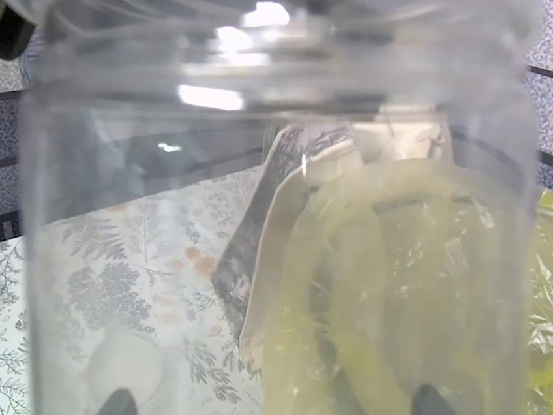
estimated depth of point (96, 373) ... 10.8 cm
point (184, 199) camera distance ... 10.4 cm
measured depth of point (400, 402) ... 9.3 cm
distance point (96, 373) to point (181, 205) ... 4.3 cm
